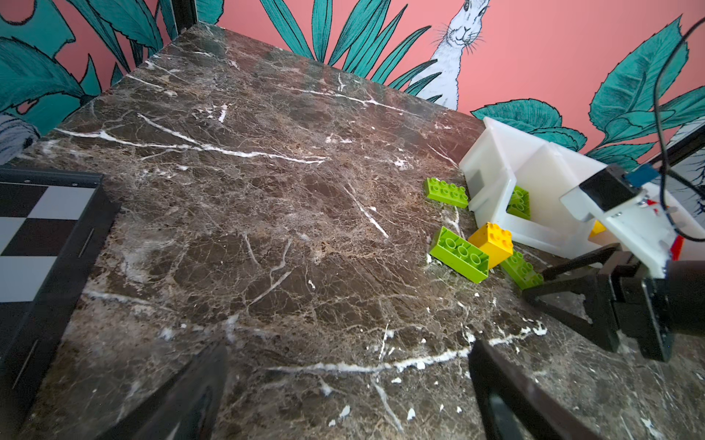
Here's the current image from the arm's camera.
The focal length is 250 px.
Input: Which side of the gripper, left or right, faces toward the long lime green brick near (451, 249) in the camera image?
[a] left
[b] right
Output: [b]
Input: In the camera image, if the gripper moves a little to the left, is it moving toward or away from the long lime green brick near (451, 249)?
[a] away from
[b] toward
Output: [a]
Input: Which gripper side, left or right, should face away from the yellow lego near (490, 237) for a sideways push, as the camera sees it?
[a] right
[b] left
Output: [b]
